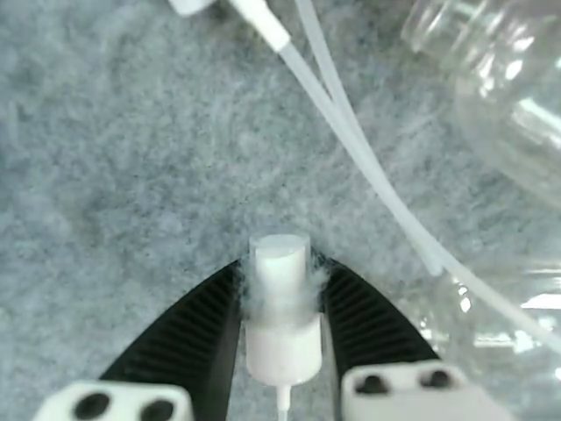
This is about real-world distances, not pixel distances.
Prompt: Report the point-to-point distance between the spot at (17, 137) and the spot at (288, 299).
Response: about 8.2 centimetres

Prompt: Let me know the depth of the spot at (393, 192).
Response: about 10.8 centimetres

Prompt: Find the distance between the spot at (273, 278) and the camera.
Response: about 10.7 centimetres

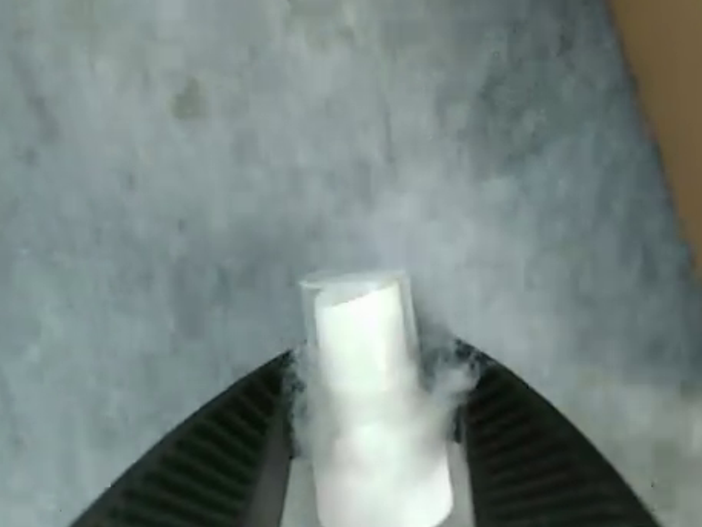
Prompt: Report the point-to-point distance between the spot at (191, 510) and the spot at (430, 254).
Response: about 5.1 centimetres

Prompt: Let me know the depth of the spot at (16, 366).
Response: about 12.1 centimetres

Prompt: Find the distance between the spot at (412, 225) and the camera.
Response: about 10.8 centimetres

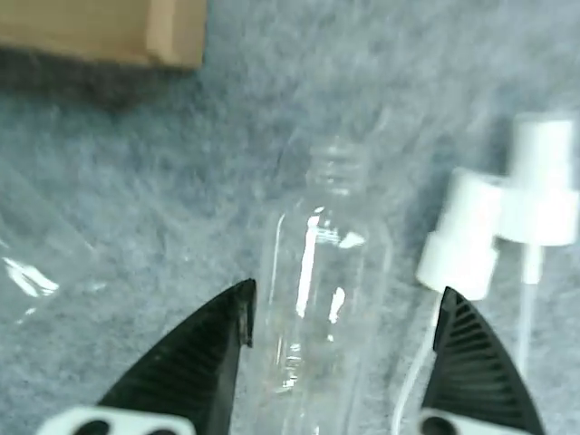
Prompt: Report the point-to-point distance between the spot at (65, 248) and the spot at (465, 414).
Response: about 14.7 centimetres

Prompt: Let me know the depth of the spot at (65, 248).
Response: about 15.7 centimetres

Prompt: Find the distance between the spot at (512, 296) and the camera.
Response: about 15.9 centimetres

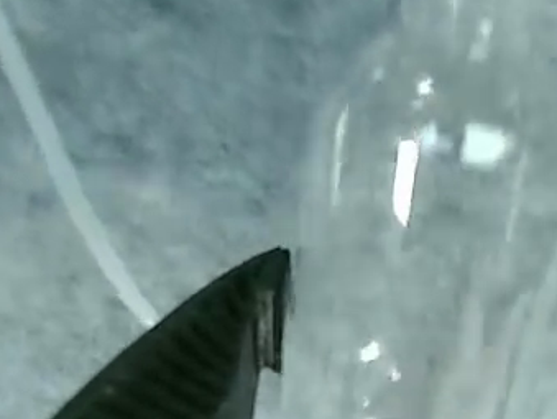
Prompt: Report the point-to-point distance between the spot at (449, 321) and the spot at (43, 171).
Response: about 8.1 centimetres

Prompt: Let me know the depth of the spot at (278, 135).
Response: about 13.4 centimetres

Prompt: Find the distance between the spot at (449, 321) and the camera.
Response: about 14.2 centimetres

